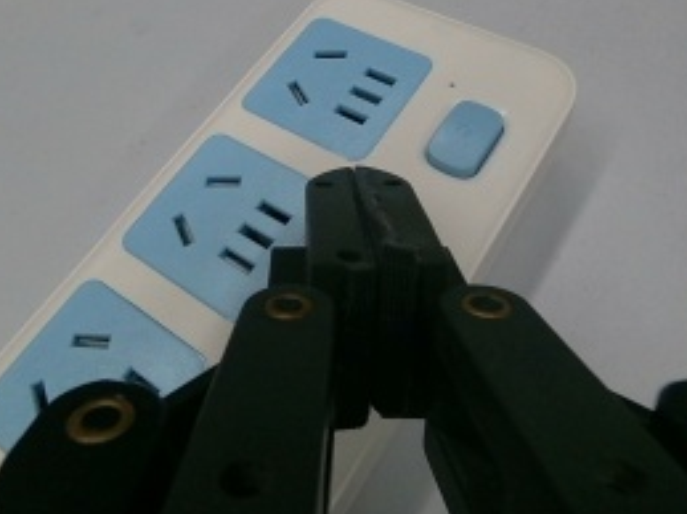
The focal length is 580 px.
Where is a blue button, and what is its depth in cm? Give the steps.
Pixel: (470, 128)
Edges: (440, 123), (489, 154)
Apparent span = √((489 - 440)² + (154 - 123)²) = 58 px
Actual span ≈ 1.2 cm
Depth = focal length · actual span / apparent span = 580 · 1.2 / 58 = 12.0 cm
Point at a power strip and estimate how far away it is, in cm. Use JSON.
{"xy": [393, 88], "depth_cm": 13.3}
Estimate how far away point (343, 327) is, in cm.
7.9
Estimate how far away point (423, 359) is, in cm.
8.0
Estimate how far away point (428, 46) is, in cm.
13.9
